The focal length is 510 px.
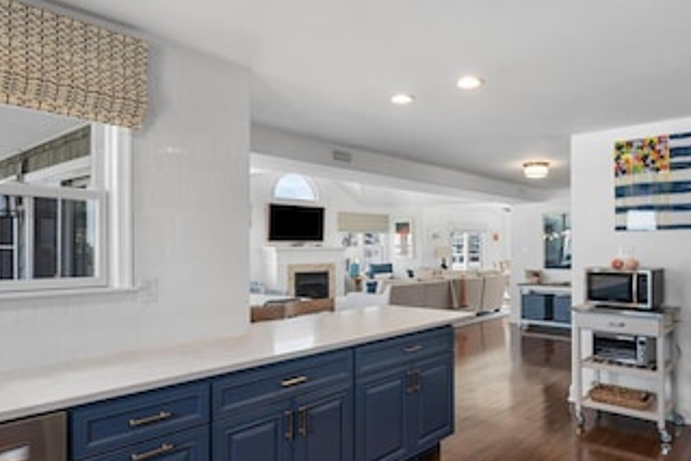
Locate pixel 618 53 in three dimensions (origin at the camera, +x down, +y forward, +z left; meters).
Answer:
(-0.93, 2.43, -1.44)

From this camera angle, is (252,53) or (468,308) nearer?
(252,53)

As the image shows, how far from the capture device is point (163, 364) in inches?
90.4

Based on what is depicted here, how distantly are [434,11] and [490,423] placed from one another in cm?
306

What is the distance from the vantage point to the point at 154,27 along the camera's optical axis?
262 centimetres

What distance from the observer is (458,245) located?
12.8 metres

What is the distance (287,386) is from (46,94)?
1.57 metres

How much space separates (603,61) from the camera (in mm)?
2559

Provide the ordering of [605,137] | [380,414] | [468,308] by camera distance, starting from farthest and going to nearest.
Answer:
[468,308]
[605,137]
[380,414]

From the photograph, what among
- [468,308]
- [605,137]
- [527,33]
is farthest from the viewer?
[468,308]

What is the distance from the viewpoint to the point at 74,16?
250 cm

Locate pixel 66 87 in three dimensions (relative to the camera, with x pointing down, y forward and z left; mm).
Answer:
(-593, 2435, 1104)

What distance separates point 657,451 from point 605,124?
2.50 m

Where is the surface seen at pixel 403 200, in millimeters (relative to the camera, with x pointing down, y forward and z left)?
(-730, 12233, -1565)

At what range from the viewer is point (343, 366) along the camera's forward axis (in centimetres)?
264

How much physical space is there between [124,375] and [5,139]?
1.16 metres

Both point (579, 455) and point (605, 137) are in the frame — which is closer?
point (579, 455)

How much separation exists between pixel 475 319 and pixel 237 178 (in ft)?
23.3

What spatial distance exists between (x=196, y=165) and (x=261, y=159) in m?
1.77

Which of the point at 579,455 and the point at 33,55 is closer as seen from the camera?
the point at 33,55

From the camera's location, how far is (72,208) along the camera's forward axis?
265cm

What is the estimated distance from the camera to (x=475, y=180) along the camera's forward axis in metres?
6.97

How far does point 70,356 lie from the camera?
2478 mm
